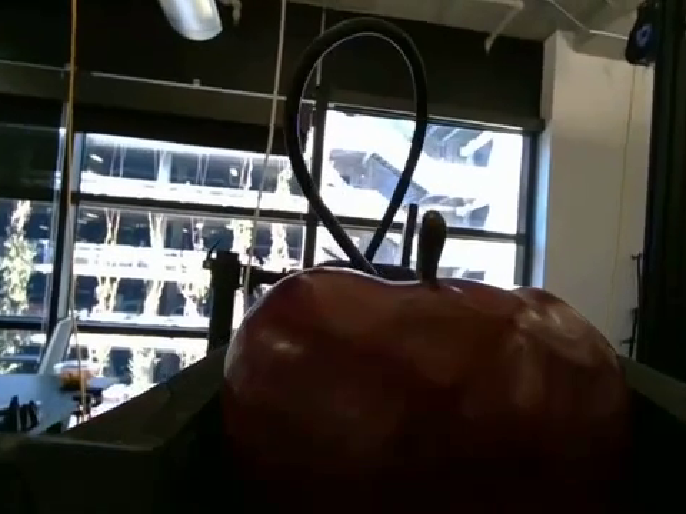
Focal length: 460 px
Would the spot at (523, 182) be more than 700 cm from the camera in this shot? no
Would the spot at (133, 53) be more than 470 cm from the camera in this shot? no
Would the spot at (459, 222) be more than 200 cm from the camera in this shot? yes
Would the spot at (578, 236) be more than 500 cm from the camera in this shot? no
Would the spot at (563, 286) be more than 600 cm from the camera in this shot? no
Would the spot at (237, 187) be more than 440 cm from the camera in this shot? no
